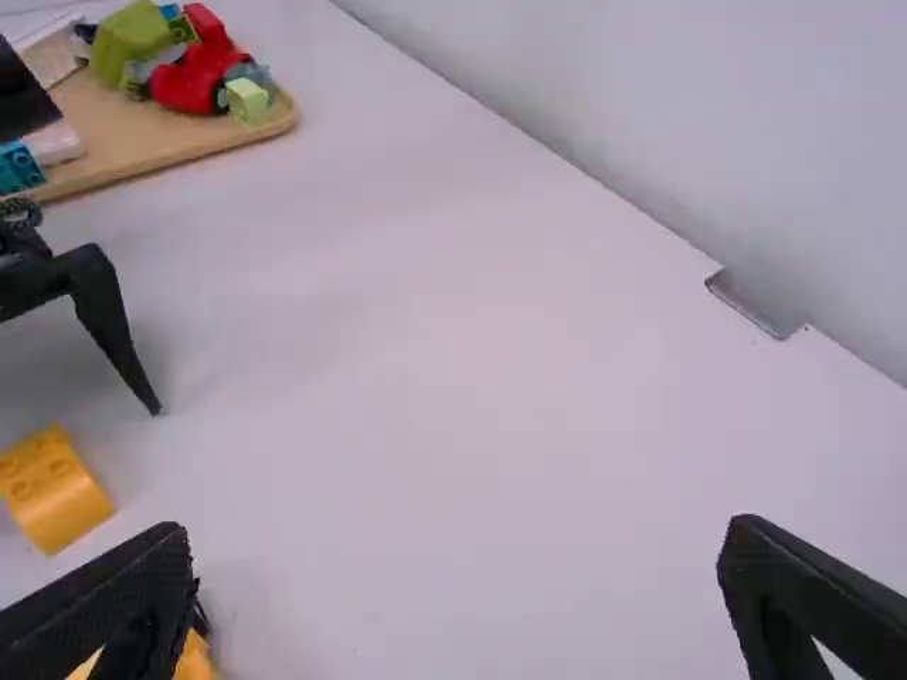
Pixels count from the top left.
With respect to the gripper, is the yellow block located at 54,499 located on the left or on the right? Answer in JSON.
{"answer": "left"}
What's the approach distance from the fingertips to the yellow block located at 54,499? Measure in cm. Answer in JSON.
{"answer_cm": 11.9}
